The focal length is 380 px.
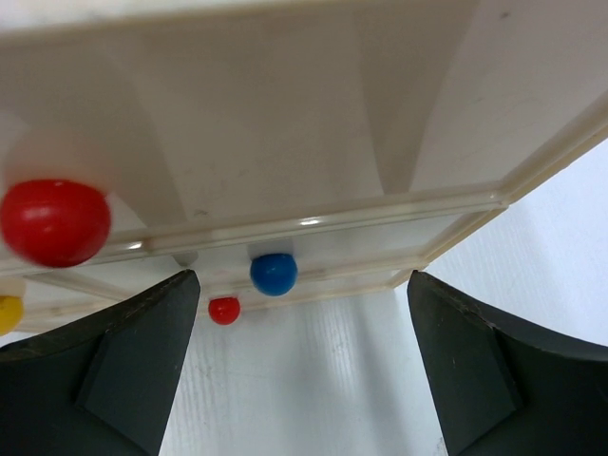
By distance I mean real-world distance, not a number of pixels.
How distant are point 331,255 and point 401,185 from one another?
0.063m

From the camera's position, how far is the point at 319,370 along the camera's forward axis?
24.4 centimetres

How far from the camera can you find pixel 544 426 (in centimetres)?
6.5

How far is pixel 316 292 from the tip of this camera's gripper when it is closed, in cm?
9.2

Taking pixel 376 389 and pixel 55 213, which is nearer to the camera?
pixel 55 213

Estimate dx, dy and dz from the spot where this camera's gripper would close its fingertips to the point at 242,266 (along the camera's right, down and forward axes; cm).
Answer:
(-2.4, -0.4, 0.8)

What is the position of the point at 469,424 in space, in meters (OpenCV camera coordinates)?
(0.042, 0.049, 0.092)

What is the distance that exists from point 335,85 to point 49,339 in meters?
0.079

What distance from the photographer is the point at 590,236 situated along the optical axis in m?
0.270

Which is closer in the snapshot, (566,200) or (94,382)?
(94,382)

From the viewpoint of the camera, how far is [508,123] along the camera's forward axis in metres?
0.083

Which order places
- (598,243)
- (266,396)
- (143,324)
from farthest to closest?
(598,243)
(266,396)
(143,324)

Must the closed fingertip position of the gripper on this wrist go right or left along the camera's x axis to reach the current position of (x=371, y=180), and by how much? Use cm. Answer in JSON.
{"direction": "right", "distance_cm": 1.9}

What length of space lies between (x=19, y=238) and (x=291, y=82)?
59mm

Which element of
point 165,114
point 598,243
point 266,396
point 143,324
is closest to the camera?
point 165,114

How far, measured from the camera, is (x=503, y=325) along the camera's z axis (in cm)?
8.7

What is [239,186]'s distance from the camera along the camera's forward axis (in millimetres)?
91

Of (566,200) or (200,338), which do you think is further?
(566,200)

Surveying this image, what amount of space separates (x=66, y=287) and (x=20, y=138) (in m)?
0.091

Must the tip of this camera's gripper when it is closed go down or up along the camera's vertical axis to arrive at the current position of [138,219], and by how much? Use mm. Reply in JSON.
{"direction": "up", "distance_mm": 23}

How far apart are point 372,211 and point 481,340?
0.157ft

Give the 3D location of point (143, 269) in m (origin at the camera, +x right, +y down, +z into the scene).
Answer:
(-0.058, 0.016, 0.139)

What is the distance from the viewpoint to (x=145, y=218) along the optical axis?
0.098m

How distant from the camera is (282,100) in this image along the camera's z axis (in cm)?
6.5

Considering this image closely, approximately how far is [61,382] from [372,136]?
7.7 centimetres

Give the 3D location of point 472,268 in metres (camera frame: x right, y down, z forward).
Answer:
(0.122, 0.030, 0.264)

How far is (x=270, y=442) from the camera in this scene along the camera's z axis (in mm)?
230
